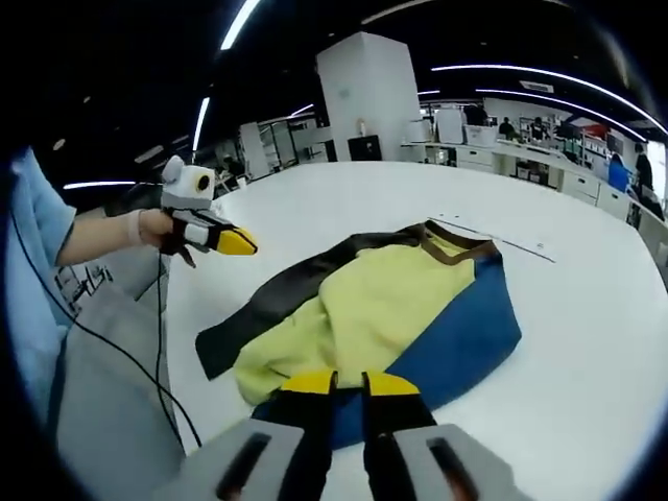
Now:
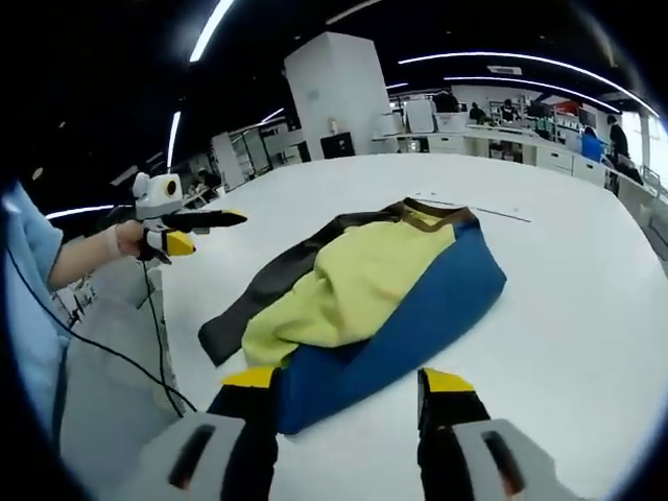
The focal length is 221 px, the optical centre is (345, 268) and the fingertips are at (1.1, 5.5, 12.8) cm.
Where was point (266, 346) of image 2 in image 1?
[258, 375]
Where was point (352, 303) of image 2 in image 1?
[351, 346]
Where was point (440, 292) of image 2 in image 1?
[450, 343]
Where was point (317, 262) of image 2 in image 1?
[321, 292]
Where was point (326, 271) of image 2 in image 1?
[327, 307]
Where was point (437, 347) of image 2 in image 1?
[441, 400]
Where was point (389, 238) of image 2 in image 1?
[404, 267]
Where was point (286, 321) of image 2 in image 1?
[278, 357]
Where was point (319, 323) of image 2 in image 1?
[314, 361]
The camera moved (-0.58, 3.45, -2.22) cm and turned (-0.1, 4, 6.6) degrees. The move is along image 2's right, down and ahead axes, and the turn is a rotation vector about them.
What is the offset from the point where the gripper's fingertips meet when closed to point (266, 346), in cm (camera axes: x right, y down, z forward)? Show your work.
In image 1: (258, 375)
Lens distortion: too large to triangulate
Depth by eye ~ 19.7 cm
Right of the camera ~ -7.7 cm
Down from the camera ~ 7.6 cm
From the fingertips = (right, down, depth) - fingertips = (-7.7, 7.6, 19.7) - (1.1, 5.5, 12.8) = (-8.8, 2.1, 6.9) cm
If I closed now, would that point be between the fingertips? no
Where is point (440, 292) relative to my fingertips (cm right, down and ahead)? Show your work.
In image 1: (450, 343)
Lens distortion: too large to triangulate
Depth by eye ~ 20.8 cm
Right of the camera ~ 9.7 cm
Down from the camera ~ 2.5 cm
From the fingertips = (right, down, depth) - fingertips = (9.7, 2.5, 20.8) - (1.1, 5.5, 12.8) = (8.6, -3.0, 8.0) cm
If I closed now, would that point be between the fingertips? no
